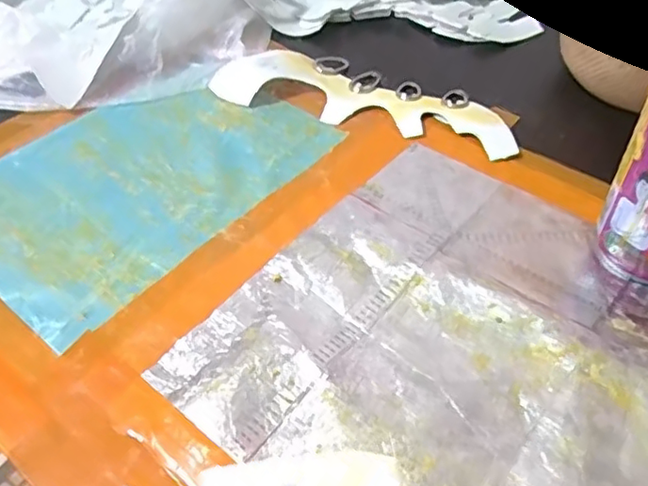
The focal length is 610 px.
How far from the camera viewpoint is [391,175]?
1.310ft

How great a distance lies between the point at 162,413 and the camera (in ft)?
0.949

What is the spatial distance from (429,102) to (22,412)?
0.335 meters

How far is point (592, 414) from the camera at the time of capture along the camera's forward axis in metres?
0.284

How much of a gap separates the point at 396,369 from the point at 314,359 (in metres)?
0.042

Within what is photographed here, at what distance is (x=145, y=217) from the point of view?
1.253ft

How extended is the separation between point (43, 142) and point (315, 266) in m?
0.231

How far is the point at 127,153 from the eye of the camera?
0.420 meters

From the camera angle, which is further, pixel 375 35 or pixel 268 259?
pixel 375 35

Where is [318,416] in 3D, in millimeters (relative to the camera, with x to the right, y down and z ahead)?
(-2, 83, 288)

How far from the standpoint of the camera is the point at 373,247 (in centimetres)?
35.4

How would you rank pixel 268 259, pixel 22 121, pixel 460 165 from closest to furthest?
pixel 268 259
pixel 460 165
pixel 22 121

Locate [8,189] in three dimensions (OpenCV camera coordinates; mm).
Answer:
(-208, -35, 400)

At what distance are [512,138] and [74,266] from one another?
0.972ft

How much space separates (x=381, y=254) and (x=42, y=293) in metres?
0.193

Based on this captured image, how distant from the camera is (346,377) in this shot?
301 mm

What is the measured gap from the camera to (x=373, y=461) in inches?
8.73

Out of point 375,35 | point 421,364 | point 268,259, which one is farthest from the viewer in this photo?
point 375,35

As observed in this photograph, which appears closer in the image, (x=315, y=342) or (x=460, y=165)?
(x=315, y=342)

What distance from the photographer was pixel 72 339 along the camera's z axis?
320mm

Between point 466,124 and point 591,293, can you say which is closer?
point 591,293

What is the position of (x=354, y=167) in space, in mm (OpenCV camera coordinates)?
(20, -51, 406)

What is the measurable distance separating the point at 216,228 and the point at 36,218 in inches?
4.53
